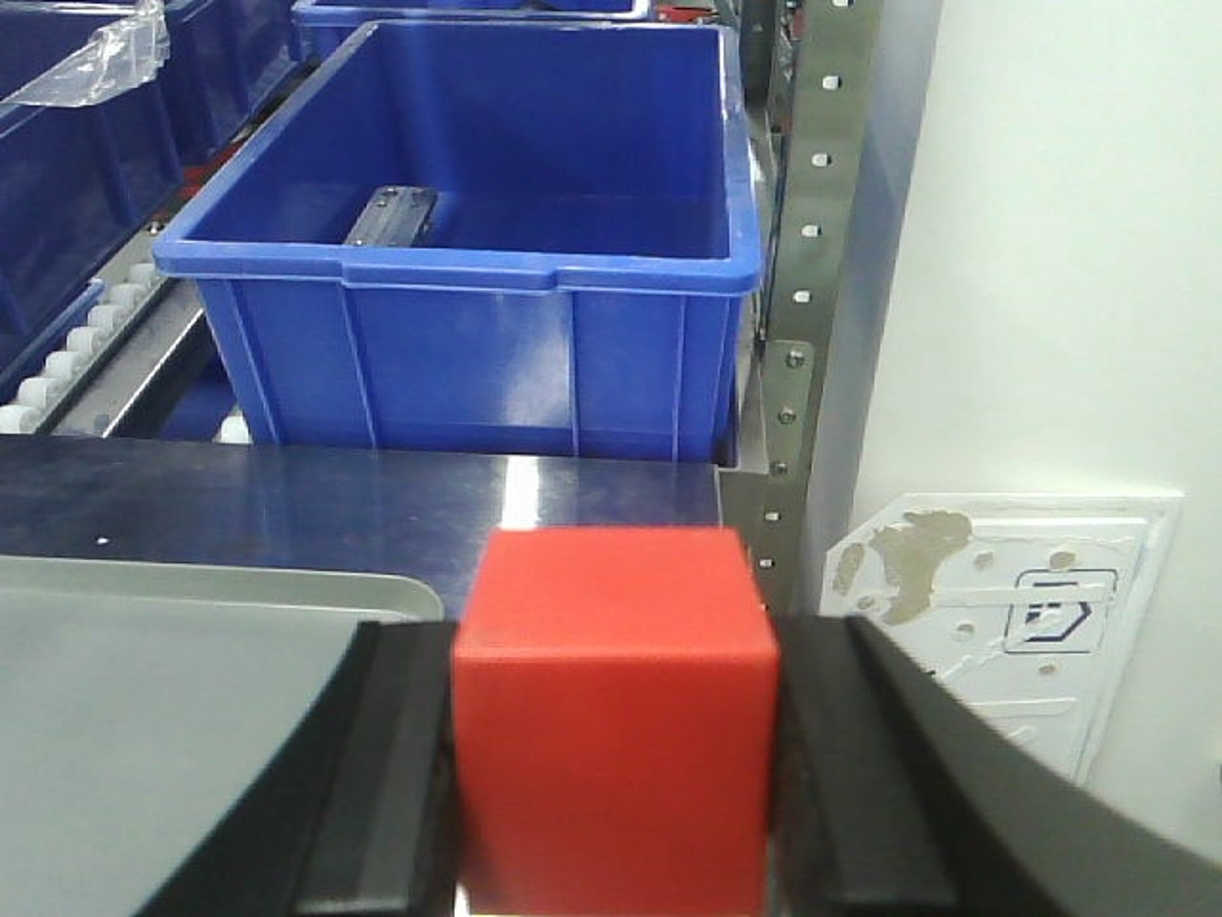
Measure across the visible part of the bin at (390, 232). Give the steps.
True span: about 34.3 cm
Endpoints: (171, 224), (759, 246)
Span in pixels = sqrt((759 - 171)^2 + (246 - 224)^2) = 588 px
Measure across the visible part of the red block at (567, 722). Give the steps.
True span: about 3.1 cm
Endpoints: (455, 722), (772, 722)
Span in pixels = 772 - 455 = 317 px
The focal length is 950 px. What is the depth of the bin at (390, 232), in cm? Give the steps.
Depth = focal length * true span / span in pixels = 950 * 34.3 / 588 = 55.4 cm
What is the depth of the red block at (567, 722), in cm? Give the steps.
Depth = focal length * true span / span in pixels = 950 * 3.1 / 317 = 9.3 cm
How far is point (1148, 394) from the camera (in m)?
0.798
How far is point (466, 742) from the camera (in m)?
0.092
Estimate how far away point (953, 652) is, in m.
0.922
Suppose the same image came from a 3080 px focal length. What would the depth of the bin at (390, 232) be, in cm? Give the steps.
Depth = focal length * true span / span in pixels = 3080 * 34.3 / 588 = 179.7 cm
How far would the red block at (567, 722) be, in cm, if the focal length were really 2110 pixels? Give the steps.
Depth = focal length * true span / span in pixels = 2110 * 3.1 / 317 = 20.6 cm
